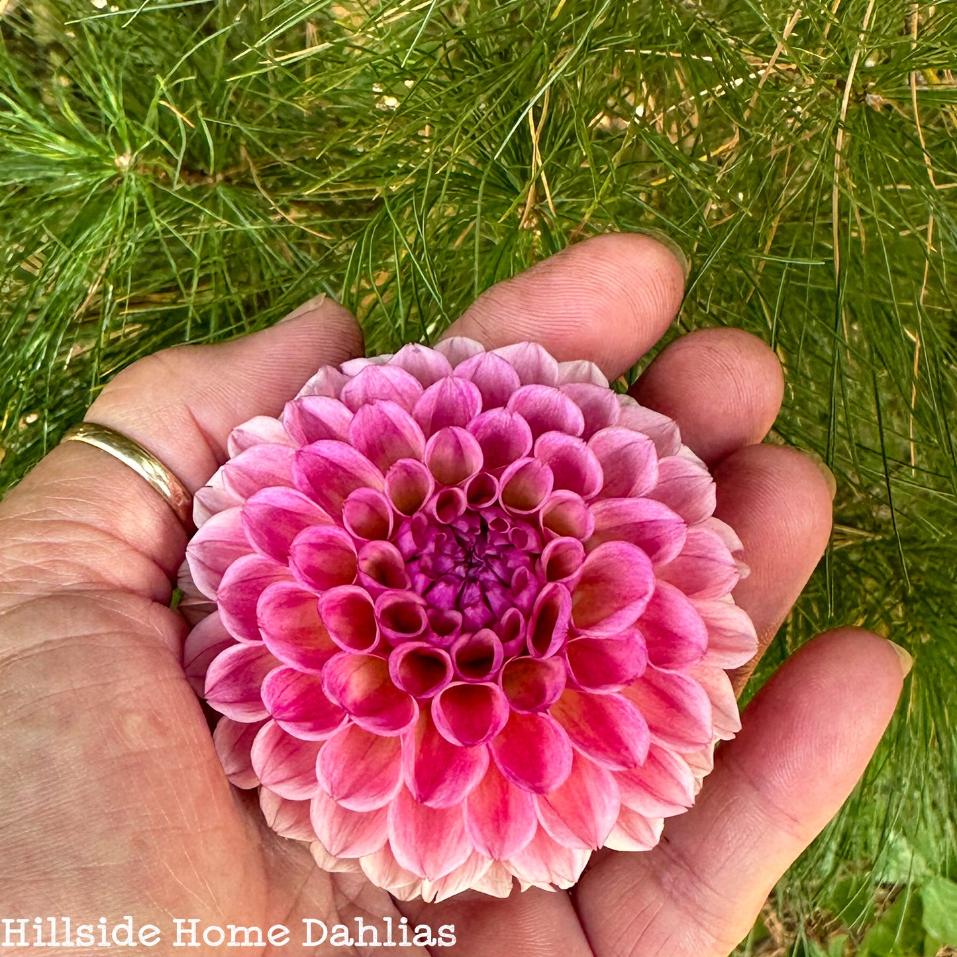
<question>What's the range from the camera to the ball dahlia form at column 464, row 620? Don't use digits.</question>
<answer>Nineteen centimetres</answer>
<question>I'd like the distance from the camera to the gold wedding ring at column 137, row 464. Don't use digits.</question>
<answer>Twenty-one centimetres</answer>
<question>The ball dahlia form at column 464, row 620 to the gold wedding ring at column 137, row 464, how far? Don't use digits.</question>
<answer>Seven centimetres</answer>
<question>The magenta petal at column 581, row 806 is how far from the camera? Don't use digits.</question>
<answer>Nineteen centimetres</answer>
<question>Compute the depth of the point at column 479, row 727 in camera coordinates. Don't use digits.</question>
<answer>Eighteen centimetres</answer>
<question>what depth is the point at column 45, row 717 at
Don't use digits.</question>
<answer>Twenty centimetres</answer>
<question>Report the depth value at the point at column 489, row 307. Don't use digits.</question>
<answer>Twenty-three centimetres</answer>
